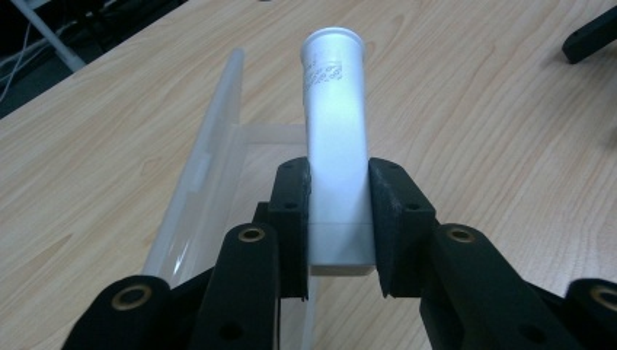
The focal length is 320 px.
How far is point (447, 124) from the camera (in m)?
0.233
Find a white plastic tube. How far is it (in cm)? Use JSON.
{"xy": [341, 248], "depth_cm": 9.1}
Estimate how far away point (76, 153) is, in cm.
27.7
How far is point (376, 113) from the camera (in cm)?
25.0
